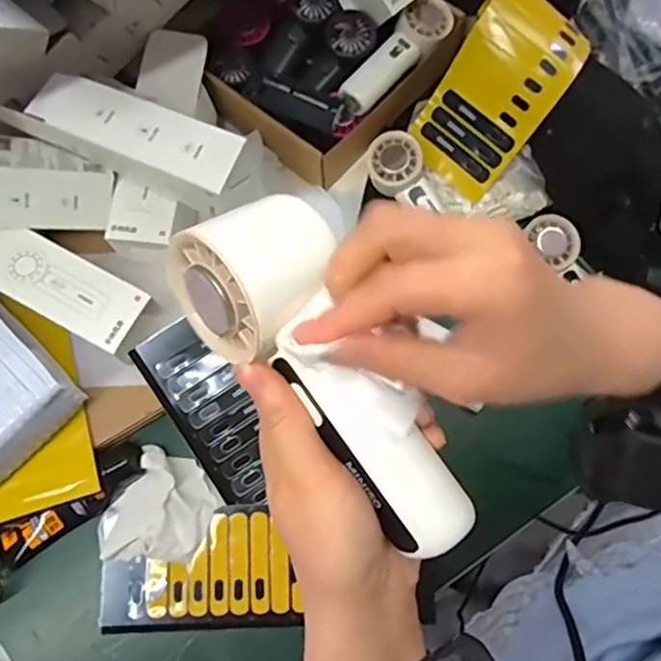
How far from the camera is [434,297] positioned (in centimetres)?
20.9

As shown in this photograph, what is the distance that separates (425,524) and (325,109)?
1.696 feet

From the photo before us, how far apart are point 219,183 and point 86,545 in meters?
0.37

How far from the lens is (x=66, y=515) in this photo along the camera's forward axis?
591mm

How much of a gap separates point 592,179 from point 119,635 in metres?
0.64

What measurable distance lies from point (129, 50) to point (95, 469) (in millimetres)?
432

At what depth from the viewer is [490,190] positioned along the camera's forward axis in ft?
2.19

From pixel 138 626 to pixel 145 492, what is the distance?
0.395 ft

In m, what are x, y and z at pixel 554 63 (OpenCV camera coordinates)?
(0.214, -0.256, 0.597)

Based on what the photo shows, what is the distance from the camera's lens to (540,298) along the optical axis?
8.52 inches

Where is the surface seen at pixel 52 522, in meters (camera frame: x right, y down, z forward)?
(-0.263, 0.182, 0.586)

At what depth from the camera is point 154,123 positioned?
1.790 feet

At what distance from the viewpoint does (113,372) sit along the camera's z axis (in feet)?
2.04

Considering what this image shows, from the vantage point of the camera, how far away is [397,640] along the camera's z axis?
0.831 ft

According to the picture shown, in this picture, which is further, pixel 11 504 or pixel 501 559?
pixel 501 559

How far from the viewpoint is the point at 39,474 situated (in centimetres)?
59.2

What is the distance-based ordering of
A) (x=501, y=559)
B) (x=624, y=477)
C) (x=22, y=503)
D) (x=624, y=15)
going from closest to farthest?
1. (x=624, y=477)
2. (x=22, y=503)
3. (x=624, y=15)
4. (x=501, y=559)

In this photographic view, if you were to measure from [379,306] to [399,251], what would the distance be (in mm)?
21

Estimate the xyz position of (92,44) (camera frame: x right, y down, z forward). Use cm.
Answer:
(-23.9, -28.7, 62.0)

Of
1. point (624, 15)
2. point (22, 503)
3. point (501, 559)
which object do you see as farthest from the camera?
point (501, 559)

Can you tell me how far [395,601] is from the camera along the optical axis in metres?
0.25

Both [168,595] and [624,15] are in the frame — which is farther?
[624,15]

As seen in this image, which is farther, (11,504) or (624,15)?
(624,15)
